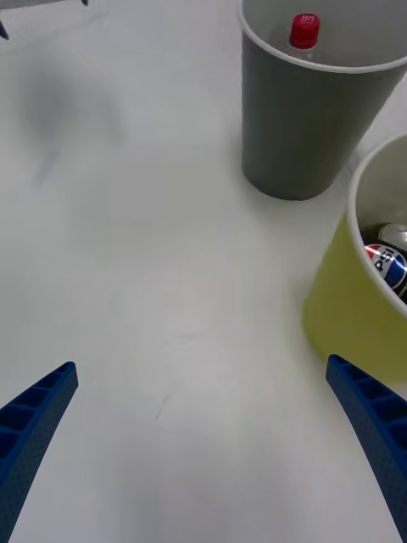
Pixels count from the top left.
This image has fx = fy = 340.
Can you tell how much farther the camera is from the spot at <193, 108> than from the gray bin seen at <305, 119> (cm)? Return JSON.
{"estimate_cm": 24.3}

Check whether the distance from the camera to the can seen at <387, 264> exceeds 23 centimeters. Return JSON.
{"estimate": true}

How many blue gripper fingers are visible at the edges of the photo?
Two blue gripper fingers are visible.

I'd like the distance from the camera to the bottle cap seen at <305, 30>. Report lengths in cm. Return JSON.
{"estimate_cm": 36.8}

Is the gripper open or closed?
Open, with its fingers apart.

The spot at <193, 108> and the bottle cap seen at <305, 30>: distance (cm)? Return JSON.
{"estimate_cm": 28.1}

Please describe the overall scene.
A gray bin and a yellow-green bin stand on the right side of a smooth, pale surface. The gray bin holds an item with a red cap, and the yellow-green bin holds an item with a red, white and blue logo. Two blue gripper fingers extend into view from the lower left and lower right, with nothing between them.

